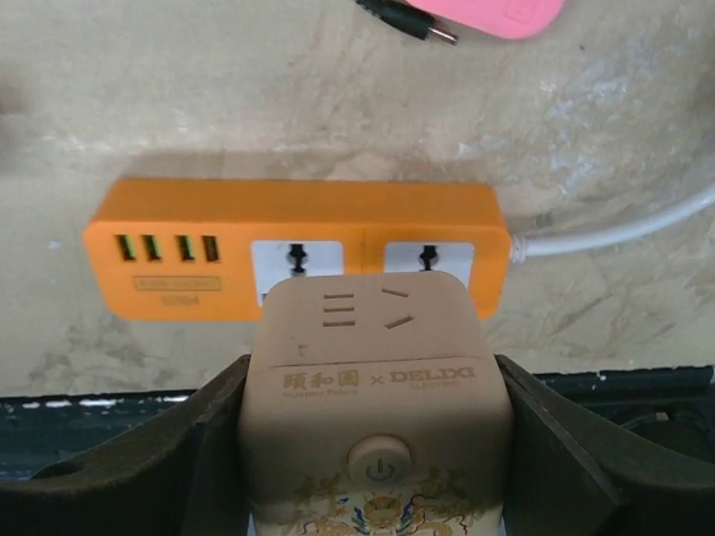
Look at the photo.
For the spot at <707, 222> versus the spot at <69, 331>, the deeper object is the spot at <69, 331>.
From the lens, the spot at <141, 77> is about 204mm away.
For the spot at <644, 27> versus the spot at <377, 386>, the deeper object is the spot at <644, 27>.
The vector from the spot at <370, 198> to the spot at <69, 331> has a length of 168mm.
The camera sees the spot at <538, 502> at a depth of 102mm.
From the look of it, the spot at <370, 198> is 217mm from the camera.
